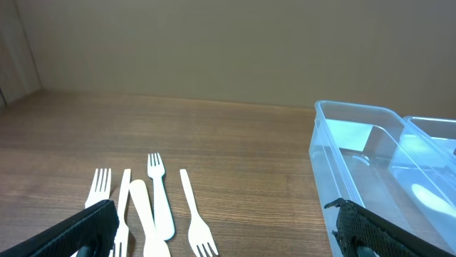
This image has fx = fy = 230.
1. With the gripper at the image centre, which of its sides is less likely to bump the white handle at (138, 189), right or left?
right
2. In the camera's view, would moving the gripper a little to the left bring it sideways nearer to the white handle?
yes
